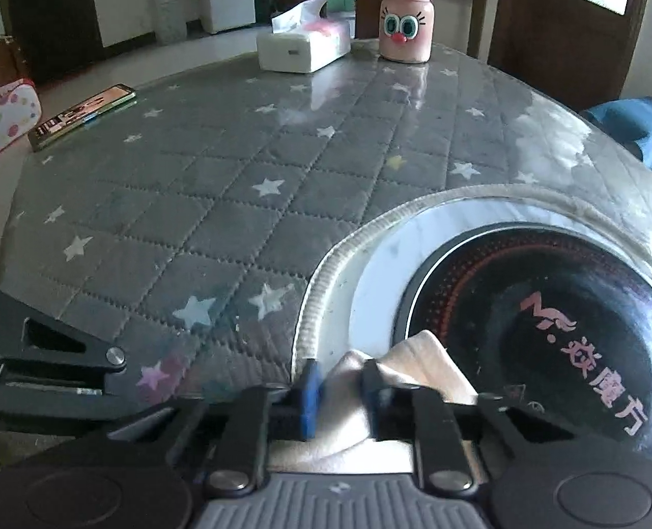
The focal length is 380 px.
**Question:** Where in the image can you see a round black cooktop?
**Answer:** (569, 333)

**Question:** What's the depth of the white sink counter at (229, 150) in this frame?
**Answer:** I don't see any white sink counter in this image.

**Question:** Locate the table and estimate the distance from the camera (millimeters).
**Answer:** (218, 191), 287 millimeters

